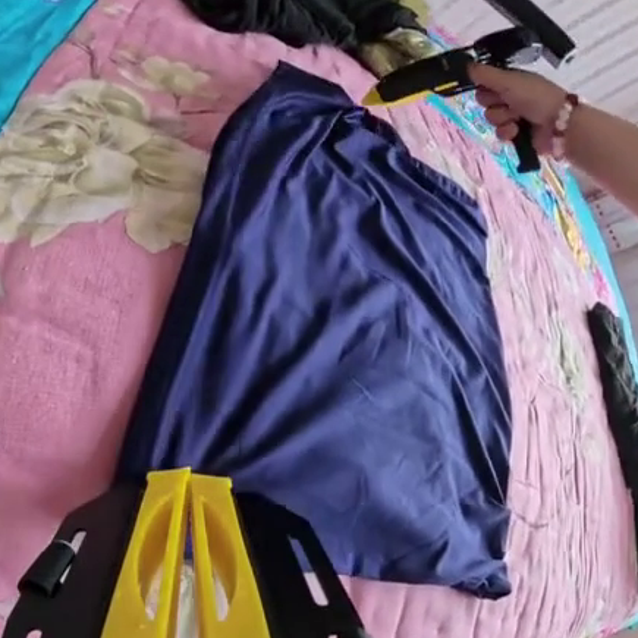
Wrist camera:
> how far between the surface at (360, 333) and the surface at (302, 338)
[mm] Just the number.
55
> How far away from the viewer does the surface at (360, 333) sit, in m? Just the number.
0.296
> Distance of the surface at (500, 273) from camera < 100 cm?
Yep.
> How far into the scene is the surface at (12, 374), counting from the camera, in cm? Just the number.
14.6
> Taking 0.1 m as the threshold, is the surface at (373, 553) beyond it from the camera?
Yep.
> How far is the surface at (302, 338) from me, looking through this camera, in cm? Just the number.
25.7
